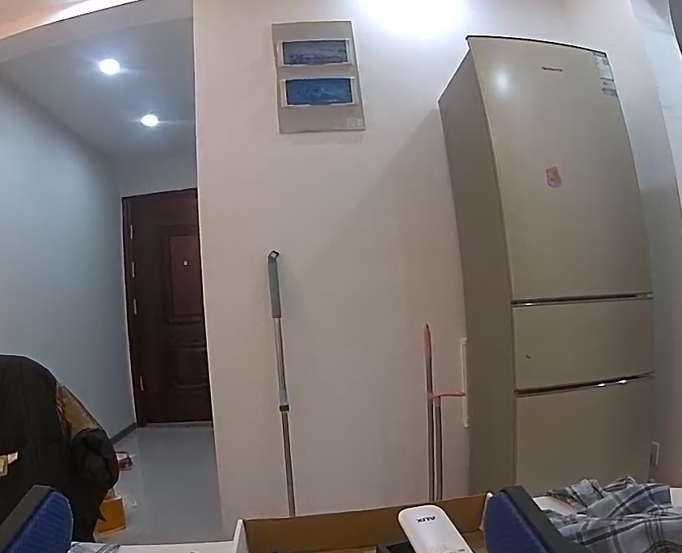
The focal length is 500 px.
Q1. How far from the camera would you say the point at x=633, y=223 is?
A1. 135 cm

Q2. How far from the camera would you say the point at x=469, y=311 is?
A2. 171 cm

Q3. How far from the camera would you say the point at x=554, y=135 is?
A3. 135 cm

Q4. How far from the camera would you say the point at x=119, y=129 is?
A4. 338 cm

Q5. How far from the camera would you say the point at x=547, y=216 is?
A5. 133 cm

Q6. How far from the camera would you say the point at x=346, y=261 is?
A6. 177 cm

